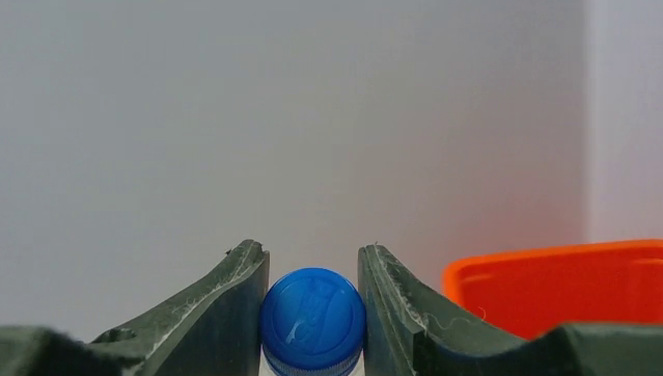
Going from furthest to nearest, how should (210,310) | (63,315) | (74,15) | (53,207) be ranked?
(63,315) > (53,207) > (74,15) > (210,310)

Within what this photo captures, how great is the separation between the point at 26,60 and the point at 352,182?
478 mm

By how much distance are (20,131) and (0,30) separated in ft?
0.44

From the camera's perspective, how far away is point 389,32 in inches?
24.26

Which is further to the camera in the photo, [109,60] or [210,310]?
[109,60]

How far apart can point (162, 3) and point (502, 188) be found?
0.56 meters

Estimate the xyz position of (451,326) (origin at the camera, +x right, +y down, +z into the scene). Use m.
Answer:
(0.021, 0.024, 0.077)

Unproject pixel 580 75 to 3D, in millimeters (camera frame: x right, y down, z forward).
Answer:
(360, -163, 656)

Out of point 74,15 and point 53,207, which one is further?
point 53,207

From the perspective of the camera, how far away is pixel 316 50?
61.6cm

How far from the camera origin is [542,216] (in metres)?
0.72

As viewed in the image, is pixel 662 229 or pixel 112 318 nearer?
pixel 662 229

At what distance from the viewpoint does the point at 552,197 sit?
714 millimetres

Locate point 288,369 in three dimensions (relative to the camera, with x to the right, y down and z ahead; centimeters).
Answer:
(-1.1, 4.8, 11.7)

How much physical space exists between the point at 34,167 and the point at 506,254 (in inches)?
26.67

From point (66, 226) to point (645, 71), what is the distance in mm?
827

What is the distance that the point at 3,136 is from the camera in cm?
62.2

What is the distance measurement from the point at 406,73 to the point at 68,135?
485mm

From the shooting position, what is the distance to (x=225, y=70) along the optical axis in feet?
2.02

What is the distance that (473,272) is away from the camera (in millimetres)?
602

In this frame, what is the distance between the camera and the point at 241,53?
61.0 centimetres

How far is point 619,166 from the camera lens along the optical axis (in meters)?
0.65

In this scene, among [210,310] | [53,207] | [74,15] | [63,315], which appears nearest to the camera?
[210,310]
